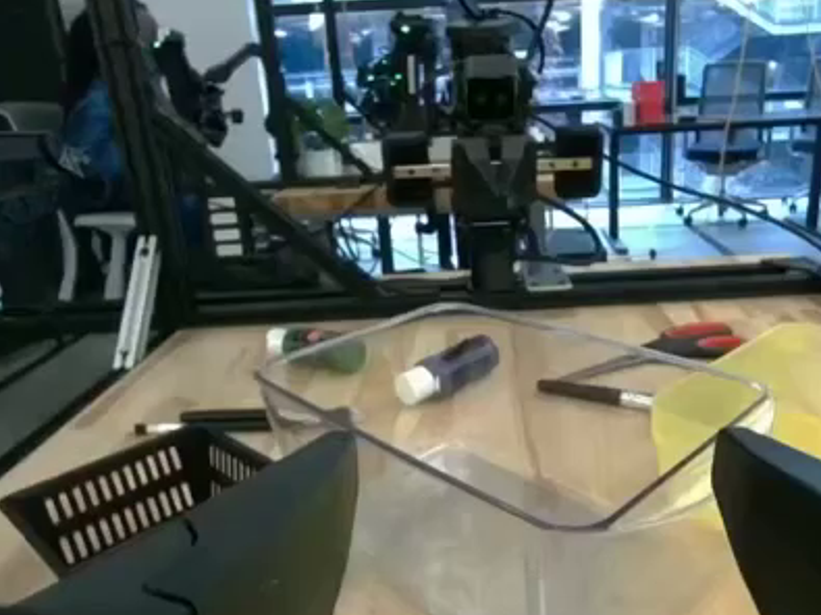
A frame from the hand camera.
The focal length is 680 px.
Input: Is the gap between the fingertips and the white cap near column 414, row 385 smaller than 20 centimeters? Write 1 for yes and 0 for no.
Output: 0
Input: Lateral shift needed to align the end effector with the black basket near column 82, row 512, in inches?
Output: left 9 inches
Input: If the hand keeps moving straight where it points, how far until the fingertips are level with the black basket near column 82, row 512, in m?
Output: 0.22 meters
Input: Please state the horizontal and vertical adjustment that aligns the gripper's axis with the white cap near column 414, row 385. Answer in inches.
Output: left 3 inches; down 6 inches
